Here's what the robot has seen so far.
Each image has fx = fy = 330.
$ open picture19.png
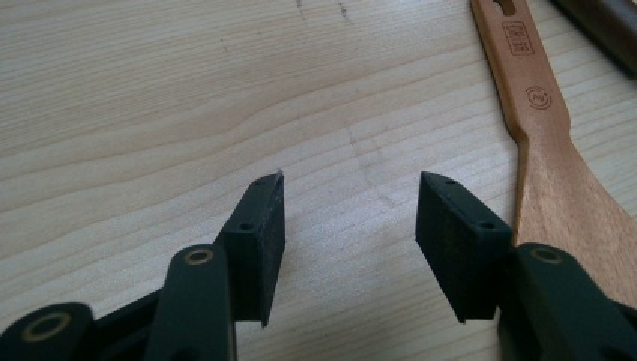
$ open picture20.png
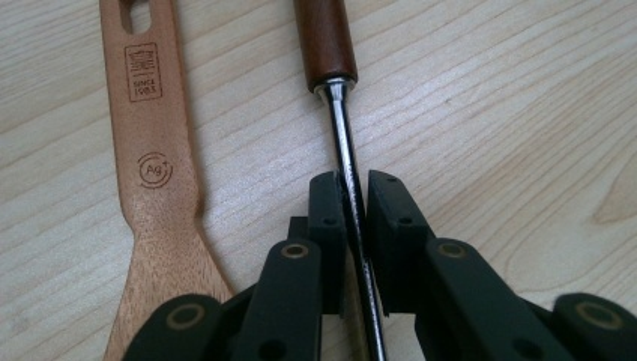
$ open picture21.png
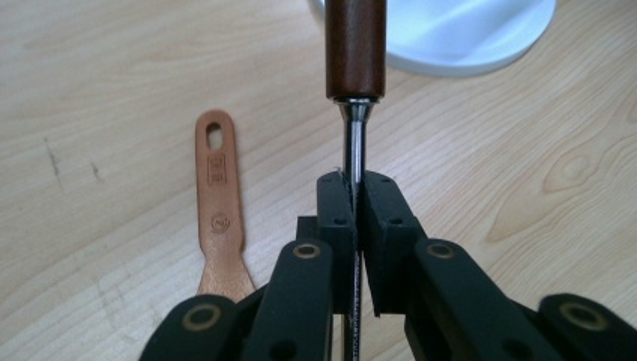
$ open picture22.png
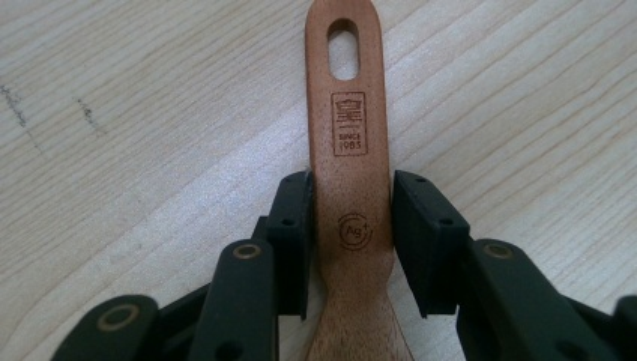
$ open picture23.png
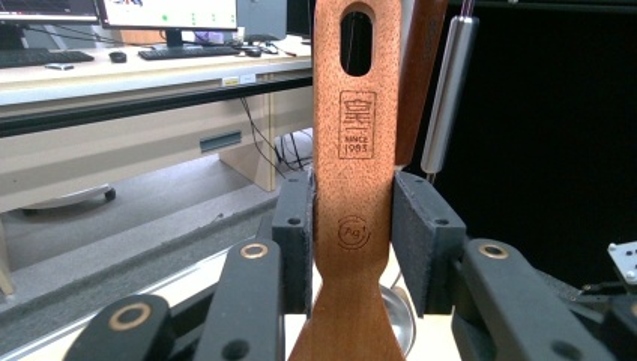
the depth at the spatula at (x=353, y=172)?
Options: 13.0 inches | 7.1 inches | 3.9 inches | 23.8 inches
3.9 inches
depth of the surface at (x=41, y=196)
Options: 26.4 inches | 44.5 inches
44.5 inches
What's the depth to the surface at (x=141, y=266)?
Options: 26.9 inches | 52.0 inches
52.0 inches
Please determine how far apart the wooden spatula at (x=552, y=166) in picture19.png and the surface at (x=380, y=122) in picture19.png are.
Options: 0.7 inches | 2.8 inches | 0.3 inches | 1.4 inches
2.8 inches
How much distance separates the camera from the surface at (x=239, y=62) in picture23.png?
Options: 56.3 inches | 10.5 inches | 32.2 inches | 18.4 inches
56.3 inches
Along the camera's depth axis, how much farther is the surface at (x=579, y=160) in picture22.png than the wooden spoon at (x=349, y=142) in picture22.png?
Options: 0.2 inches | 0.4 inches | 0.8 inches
0.8 inches
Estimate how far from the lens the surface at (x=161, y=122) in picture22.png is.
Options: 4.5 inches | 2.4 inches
4.5 inches
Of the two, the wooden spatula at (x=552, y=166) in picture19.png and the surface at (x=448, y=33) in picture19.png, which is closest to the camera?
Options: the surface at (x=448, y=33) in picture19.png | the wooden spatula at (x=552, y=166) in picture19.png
the wooden spatula at (x=552, y=166) in picture19.png
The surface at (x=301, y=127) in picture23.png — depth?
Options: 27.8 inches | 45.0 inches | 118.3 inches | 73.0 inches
73.0 inches
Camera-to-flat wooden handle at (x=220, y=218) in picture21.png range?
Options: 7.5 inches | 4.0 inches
7.5 inches
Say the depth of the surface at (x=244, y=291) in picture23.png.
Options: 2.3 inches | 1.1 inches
2.3 inches
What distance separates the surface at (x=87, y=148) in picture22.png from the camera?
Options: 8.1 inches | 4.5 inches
4.5 inches
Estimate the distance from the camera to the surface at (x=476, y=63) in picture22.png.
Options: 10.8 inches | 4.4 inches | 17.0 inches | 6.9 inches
4.4 inches
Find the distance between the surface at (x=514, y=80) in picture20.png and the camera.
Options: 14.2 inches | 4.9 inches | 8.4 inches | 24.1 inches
4.9 inches
